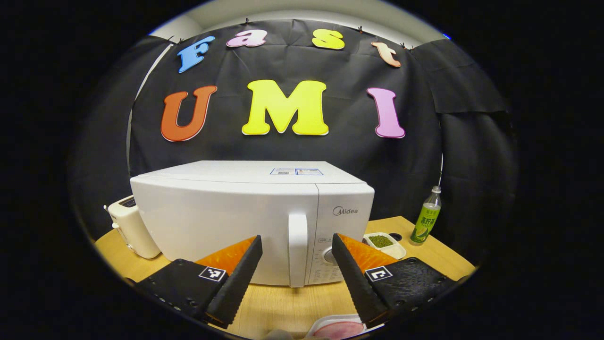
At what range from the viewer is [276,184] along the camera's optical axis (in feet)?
0.546

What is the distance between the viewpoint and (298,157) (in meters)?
0.561

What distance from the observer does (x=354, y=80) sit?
1.750 ft

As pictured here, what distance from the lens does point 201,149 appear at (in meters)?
0.500

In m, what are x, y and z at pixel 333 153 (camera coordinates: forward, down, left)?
(0.561, -0.083, -0.126)

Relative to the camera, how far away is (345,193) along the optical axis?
6.36 inches

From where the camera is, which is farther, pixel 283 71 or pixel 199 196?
pixel 283 71

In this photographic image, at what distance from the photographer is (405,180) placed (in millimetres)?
590

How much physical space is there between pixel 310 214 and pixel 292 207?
0.91 inches

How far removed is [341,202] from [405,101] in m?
0.746

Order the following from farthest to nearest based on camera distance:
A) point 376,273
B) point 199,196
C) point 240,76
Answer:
point 240,76, point 199,196, point 376,273

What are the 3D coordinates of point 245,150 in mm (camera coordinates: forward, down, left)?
(534, -94, 207)

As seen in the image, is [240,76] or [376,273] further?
[240,76]

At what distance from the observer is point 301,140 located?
556mm

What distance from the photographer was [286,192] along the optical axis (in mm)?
160

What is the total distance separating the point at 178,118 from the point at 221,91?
0.765 ft

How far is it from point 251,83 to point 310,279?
733mm

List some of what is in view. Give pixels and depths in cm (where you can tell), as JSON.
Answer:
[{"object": "plate", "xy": [337, 328]}, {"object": "wooden worktop", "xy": [278, 307]}, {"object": "toaster", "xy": [130, 226]}, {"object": "green bottle", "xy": [427, 220]}, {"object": "closed white microwave oven", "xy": [245, 212], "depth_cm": 15.8}]
